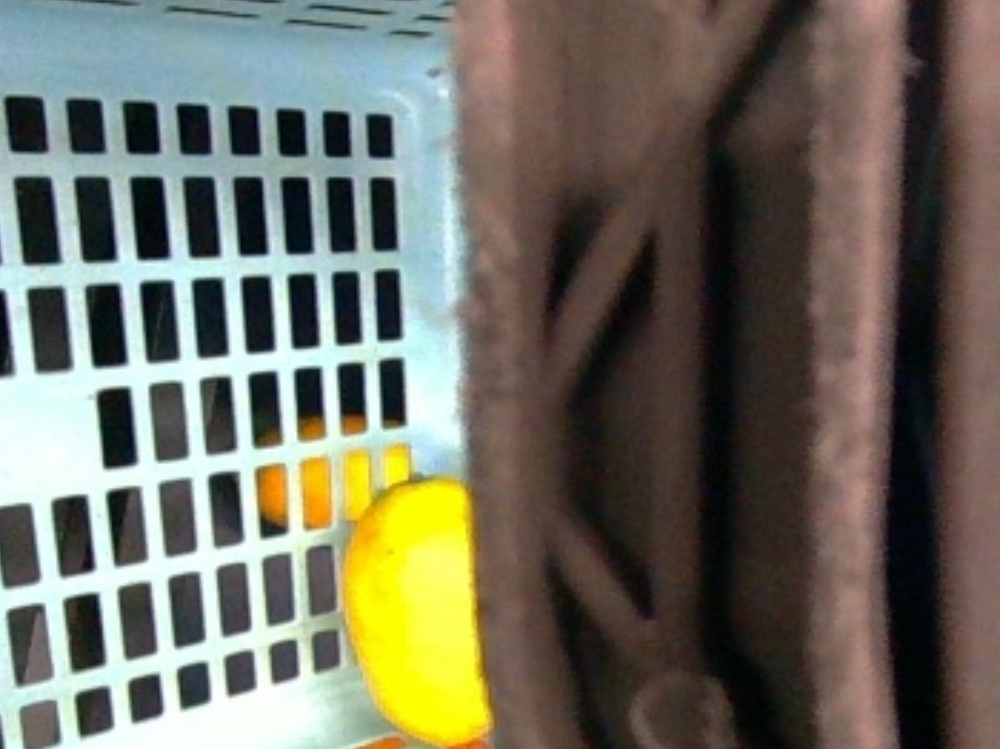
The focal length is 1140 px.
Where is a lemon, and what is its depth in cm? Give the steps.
Location: (418, 610)
Endpoints: (401, 482), (424, 741)
Size in pixels = √((424 − 401)² + (741 − 482)²) = 260 px
Real size ≈ 7.7 cm
Distance = focal length × real size / size in pixels = 1140 × 7.7 / 260 = 33.8 cm
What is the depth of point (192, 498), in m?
0.321
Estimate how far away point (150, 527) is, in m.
0.315
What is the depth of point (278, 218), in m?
0.320
